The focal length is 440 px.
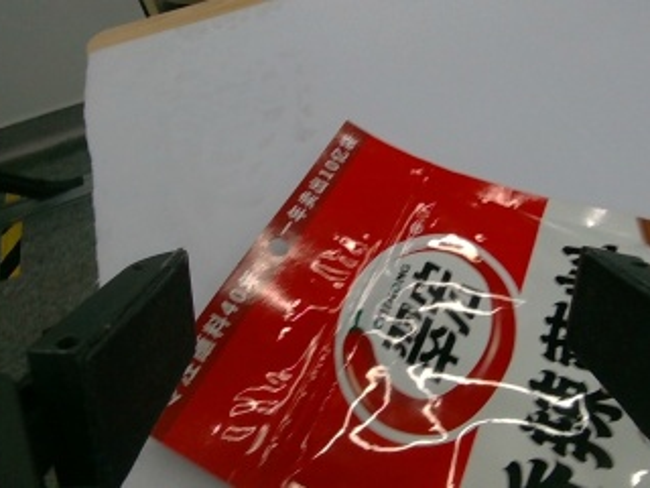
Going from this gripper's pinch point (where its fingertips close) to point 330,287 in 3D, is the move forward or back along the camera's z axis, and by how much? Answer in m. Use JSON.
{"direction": "forward", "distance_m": 0.061}

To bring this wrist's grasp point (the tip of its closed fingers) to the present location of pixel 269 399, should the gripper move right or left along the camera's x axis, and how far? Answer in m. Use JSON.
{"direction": "left", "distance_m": 0.032}

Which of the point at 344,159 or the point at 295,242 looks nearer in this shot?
the point at 295,242

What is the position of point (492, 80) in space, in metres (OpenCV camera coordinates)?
(0.102, -0.099, 0.263)

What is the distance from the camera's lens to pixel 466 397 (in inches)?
5.79

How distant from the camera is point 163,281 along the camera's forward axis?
0.084 metres

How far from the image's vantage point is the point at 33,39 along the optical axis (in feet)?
3.746

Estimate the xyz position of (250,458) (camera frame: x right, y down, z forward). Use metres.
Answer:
(-0.024, 0.069, 0.141)

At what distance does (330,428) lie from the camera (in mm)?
146

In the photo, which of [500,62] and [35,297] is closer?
[500,62]

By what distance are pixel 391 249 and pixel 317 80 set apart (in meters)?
0.151

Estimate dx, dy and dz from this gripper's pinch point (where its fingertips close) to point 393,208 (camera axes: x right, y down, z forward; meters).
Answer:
(0.017, -0.022, 0.082)

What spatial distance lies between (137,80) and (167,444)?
26.0cm

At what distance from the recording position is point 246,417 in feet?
0.484

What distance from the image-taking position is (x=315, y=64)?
0.975 feet

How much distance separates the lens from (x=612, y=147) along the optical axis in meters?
0.217

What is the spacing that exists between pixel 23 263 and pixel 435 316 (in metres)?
1.180

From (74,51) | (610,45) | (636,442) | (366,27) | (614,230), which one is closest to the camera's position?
(636,442)

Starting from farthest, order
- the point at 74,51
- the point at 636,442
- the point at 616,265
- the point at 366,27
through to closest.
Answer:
the point at 74,51
the point at 366,27
the point at 636,442
the point at 616,265

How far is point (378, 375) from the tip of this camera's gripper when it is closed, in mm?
59

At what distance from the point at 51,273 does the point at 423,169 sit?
1079 millimetres

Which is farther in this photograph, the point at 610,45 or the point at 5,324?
the point at 5,324

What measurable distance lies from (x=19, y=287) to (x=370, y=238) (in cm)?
111.3

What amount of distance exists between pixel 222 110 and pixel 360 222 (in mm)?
139

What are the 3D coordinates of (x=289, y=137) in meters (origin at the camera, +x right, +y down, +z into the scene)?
(-0.020, -0.061, 0.252)

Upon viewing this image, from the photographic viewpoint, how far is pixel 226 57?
316 millimetres

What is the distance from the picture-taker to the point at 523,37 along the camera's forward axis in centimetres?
28.8
